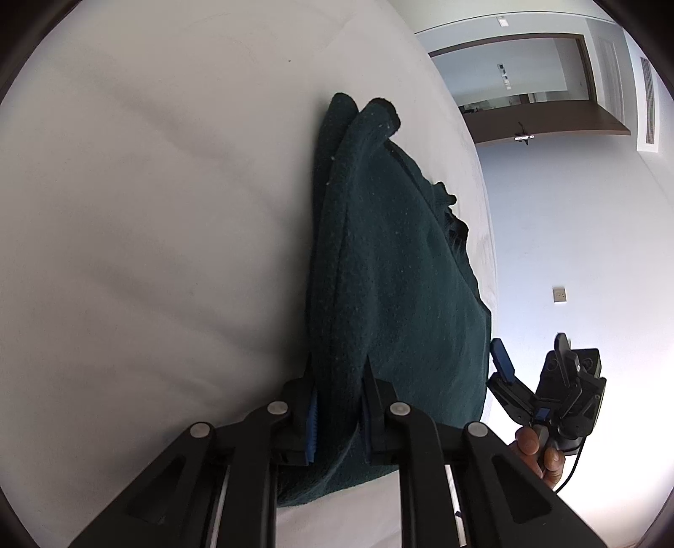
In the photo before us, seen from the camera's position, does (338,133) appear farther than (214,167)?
Yes

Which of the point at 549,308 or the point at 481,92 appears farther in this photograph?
the point at 481,92

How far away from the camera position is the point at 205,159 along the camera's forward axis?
0.079 meters

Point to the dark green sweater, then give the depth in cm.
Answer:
[400, 295], 16.4 cm

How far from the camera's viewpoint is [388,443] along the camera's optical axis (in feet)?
0.222

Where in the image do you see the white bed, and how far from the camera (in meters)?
(148,211), 0.063 meters

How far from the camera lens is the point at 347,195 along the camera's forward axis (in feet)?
0.407

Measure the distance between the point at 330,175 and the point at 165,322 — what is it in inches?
4.09

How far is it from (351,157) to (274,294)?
0.284 ft

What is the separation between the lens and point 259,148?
0.099 m

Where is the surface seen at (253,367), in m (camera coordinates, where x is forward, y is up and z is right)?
(0.093, -0.029, -0.032)

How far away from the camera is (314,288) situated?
111 millimetres

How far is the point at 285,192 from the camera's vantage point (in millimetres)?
111

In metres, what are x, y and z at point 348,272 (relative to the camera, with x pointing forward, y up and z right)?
(0.115, 0.009, 0.005)

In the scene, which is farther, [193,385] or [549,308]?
[549,308]

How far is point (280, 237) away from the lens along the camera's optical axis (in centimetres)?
10.8

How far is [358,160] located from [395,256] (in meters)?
0.066

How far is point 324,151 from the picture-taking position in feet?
0.429

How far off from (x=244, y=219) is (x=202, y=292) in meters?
0.033
